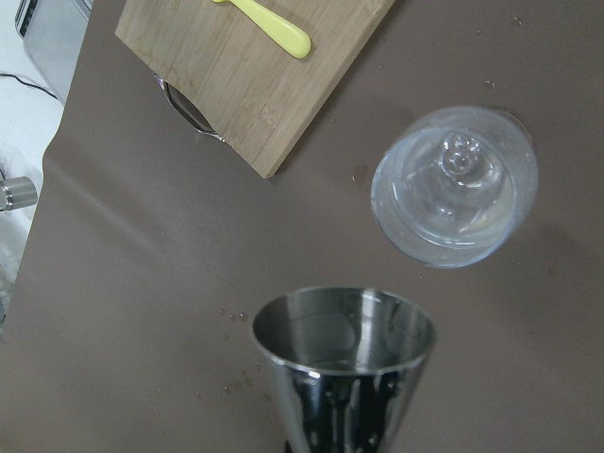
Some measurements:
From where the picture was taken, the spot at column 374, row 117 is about 39.1cm away.
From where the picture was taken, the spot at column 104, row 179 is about 58.0cm away.
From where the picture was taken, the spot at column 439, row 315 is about 41.5cm away.
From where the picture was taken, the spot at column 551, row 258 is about 35.6cm away.
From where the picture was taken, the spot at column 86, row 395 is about 75.8cm away.
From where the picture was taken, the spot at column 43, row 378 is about 81.1cm away.
